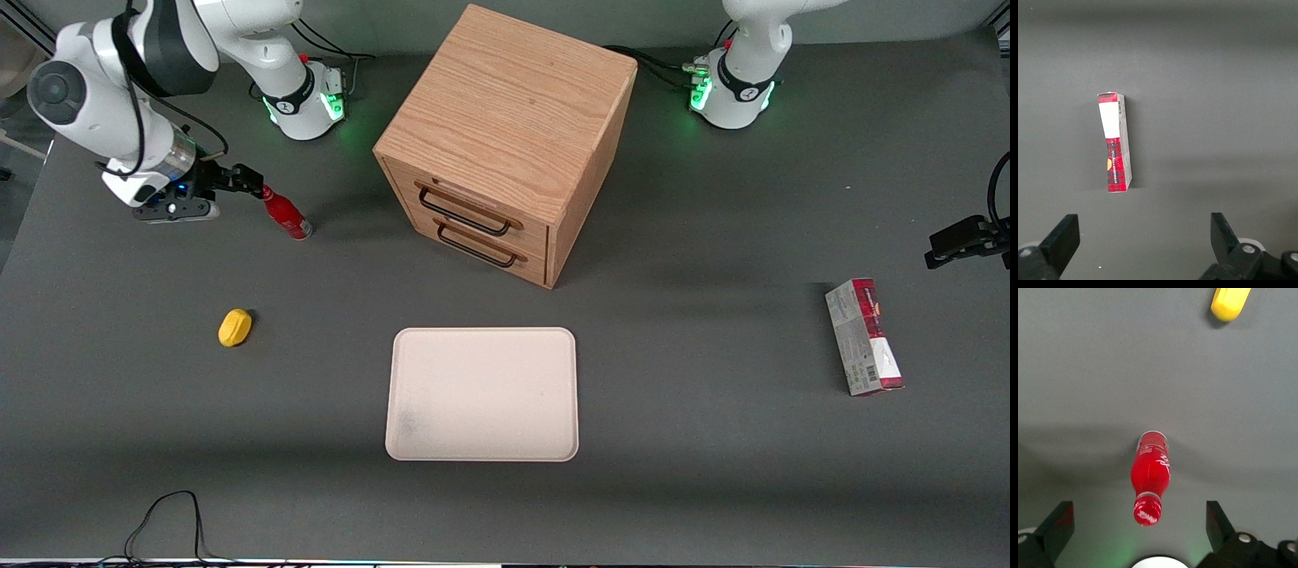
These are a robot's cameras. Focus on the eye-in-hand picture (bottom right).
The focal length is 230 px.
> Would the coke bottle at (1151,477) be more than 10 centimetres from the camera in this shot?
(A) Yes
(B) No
A
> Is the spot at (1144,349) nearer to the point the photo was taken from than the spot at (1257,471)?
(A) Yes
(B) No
A
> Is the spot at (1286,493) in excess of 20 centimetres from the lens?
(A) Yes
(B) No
A
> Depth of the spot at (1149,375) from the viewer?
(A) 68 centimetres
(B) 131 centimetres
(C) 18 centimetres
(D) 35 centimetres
D
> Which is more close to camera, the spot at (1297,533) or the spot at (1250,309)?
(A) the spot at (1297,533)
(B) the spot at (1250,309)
B
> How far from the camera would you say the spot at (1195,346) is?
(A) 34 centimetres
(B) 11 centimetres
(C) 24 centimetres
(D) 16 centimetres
A
